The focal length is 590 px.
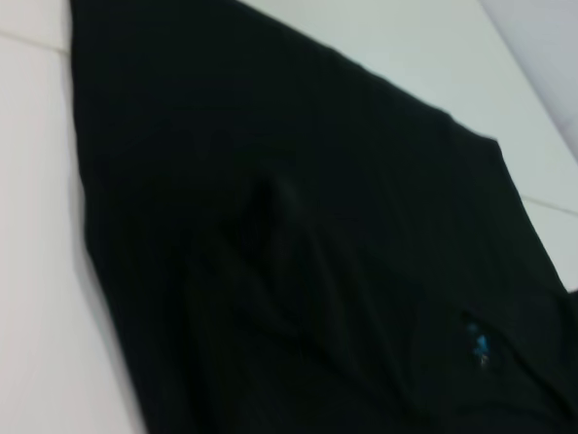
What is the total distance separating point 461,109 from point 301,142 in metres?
0.345

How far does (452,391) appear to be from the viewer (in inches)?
15.19

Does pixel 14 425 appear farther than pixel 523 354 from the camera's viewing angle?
No

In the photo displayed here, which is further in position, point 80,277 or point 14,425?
point 80,277

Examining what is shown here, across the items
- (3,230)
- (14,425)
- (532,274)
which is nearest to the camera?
(14,425)

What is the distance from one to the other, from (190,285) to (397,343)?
0.504ft

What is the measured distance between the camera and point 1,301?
0.234m

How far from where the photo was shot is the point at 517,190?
678 millimetres

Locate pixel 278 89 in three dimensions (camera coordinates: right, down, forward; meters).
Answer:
(-0.008, -0.099, 0.458)

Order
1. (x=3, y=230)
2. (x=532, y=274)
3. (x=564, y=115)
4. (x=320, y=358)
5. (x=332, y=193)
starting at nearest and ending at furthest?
(x=3, y=230) < (x=320, y=358) < (x=332, y=193) < (x=532, y=274) < (x=564, y=115)

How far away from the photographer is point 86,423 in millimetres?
225

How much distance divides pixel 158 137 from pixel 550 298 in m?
0.417

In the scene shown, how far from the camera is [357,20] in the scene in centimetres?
64.8

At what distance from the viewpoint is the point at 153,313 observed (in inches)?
10.51

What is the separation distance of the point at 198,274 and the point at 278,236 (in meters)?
0.071

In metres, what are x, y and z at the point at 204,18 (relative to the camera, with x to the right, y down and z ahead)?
(-0.062, -0.147, 0.444)

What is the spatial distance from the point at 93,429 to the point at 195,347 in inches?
2.27

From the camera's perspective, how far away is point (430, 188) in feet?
1.764

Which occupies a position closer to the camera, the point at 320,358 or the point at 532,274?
the point at 320,358

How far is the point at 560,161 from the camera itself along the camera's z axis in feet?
2.862

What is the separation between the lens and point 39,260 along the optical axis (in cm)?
25.2

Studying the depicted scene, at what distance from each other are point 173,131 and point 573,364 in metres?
0.398

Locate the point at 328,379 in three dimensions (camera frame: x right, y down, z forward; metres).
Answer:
(0.021, 0.088, 0.318)
